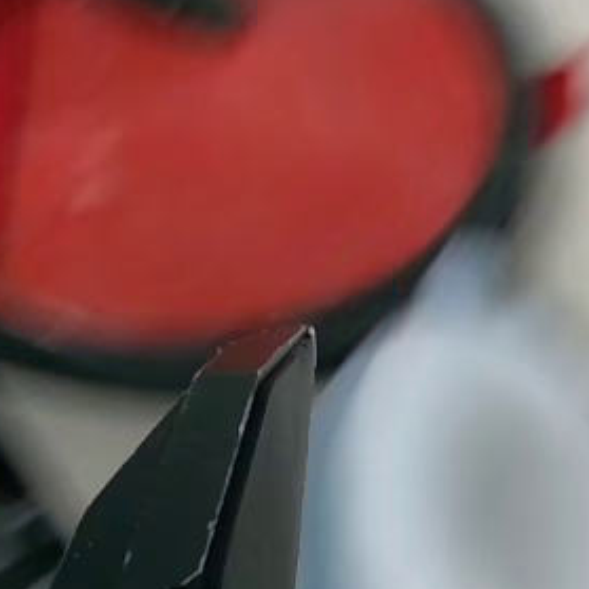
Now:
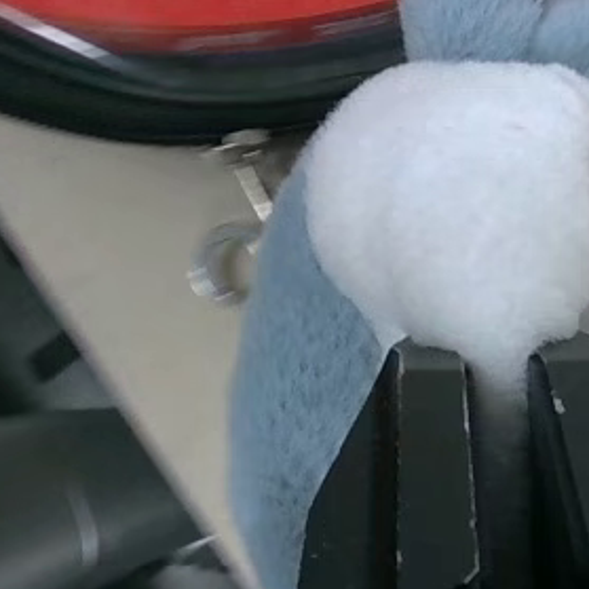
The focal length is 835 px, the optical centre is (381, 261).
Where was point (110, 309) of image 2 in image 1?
hidden
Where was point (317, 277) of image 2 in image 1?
hidden
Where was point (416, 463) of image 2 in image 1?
on the gripper
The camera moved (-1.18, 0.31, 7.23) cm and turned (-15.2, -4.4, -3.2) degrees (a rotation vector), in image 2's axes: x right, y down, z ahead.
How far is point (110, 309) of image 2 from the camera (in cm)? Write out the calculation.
In image 1: hidden, so can't triangulate
Depth ≈ 17.7 cm
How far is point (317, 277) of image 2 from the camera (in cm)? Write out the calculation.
In image 1: hidden, so can't triangulate
Depth ≈ 10.4 cm
